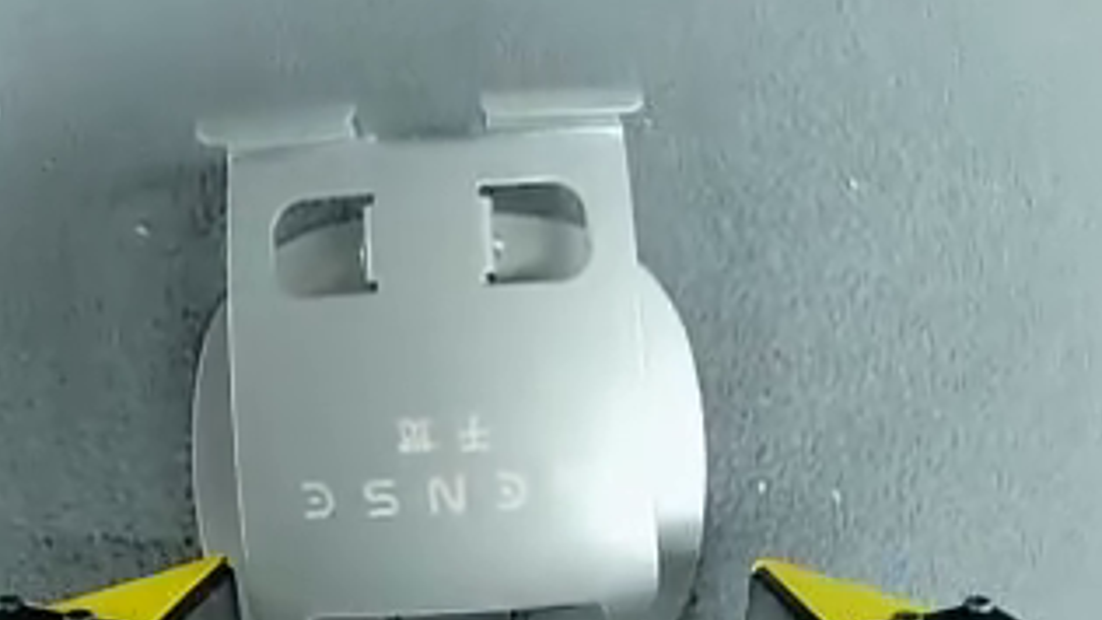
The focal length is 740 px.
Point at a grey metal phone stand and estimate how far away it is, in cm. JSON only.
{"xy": [446, 450], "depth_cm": 9.8}
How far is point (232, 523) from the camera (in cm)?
11.3
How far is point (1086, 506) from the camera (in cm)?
11.8
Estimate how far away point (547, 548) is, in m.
0.097
